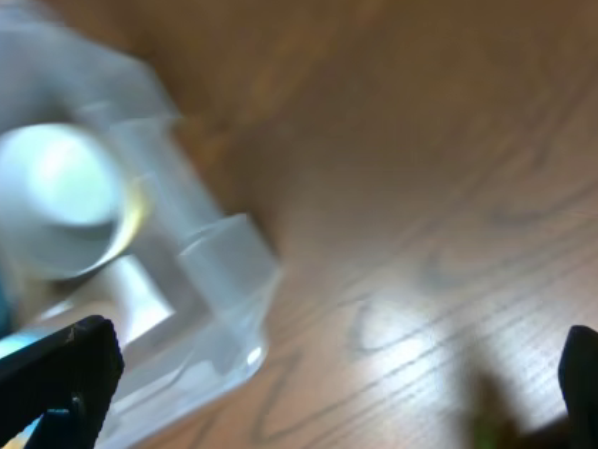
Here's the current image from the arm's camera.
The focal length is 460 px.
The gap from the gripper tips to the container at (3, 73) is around thirty-three centimetres.
